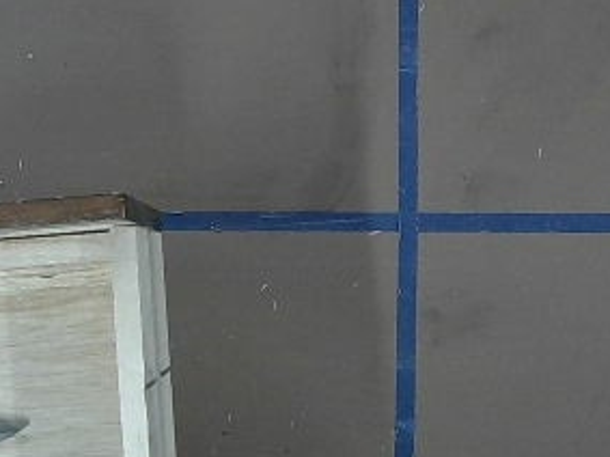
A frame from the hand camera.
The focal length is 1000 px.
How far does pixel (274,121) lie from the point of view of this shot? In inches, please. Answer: 19.8 in
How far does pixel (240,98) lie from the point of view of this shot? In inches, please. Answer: 19.8 in
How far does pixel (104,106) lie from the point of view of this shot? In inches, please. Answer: 19.8 in
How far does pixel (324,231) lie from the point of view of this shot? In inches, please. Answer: 19.9 in
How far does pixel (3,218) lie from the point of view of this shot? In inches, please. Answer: 12.9 in
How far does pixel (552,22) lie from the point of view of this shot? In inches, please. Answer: 19.8 in
